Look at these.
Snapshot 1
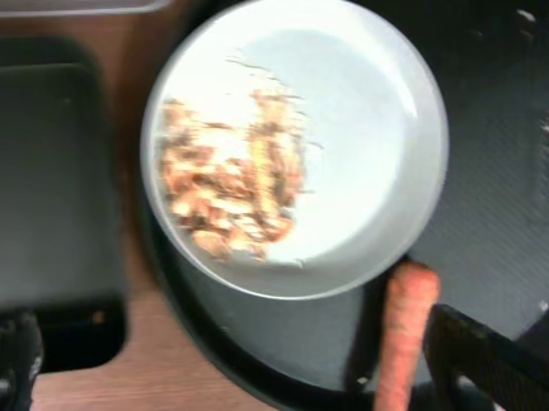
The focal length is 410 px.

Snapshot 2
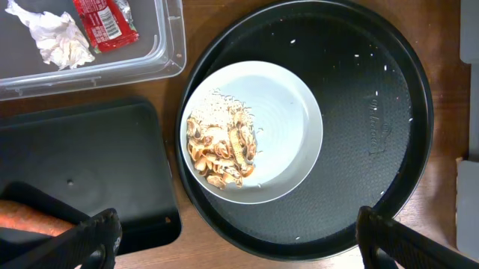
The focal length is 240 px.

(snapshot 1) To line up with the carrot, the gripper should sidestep right.
